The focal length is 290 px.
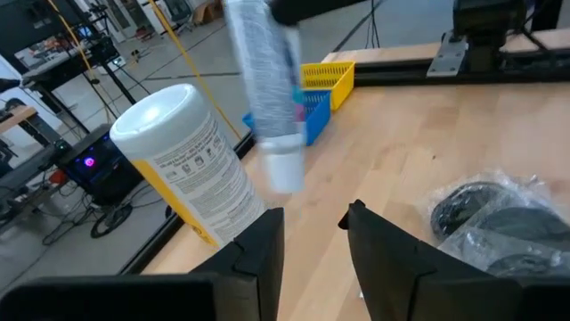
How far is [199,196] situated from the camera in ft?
1.11

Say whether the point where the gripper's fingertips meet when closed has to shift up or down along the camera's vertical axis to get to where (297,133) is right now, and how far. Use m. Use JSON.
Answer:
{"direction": "up", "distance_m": 0.033}

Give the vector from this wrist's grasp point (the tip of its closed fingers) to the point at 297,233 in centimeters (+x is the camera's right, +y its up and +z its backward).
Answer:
(0.5, -7.6, -28.7)

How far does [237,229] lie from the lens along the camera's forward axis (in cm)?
38.7

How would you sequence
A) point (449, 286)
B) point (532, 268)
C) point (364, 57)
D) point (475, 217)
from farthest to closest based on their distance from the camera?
point (364, 57), point (475, 217), point (532, 268), point (449, 286)

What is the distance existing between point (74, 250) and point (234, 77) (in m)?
2.48

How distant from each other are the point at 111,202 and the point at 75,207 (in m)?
0.46

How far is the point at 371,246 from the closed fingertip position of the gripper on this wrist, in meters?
0.03

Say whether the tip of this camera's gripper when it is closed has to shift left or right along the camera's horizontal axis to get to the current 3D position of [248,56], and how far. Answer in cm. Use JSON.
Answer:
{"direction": "left", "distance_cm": 2.7}

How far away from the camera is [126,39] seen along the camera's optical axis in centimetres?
541.9

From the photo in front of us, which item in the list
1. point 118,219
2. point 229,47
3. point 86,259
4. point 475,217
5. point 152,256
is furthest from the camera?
point 229,47

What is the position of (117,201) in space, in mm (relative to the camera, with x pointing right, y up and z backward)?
(-1387, -313, -2335)

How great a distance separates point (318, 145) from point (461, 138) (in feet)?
0.75

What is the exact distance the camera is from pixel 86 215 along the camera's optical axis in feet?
7.61

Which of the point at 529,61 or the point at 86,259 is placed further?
the point at 86,259

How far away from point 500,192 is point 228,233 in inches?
12.70

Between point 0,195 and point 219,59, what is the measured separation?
10.392 ft

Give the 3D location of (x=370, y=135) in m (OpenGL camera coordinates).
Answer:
(0.144, 0.048, -0.498)

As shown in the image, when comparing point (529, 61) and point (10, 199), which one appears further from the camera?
point (10, 199)

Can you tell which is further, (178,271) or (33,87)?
(33,87)

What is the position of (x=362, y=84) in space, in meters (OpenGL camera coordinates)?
(0.164, 0.172, -0.625)

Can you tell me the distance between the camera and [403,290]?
0.07 metres

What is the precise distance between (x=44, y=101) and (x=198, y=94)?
2.86m

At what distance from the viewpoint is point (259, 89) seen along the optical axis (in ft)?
0.43

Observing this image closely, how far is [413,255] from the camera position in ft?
0.22

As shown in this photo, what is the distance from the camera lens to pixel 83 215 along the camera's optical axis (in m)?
2.35

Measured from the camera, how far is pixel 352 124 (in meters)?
0.54
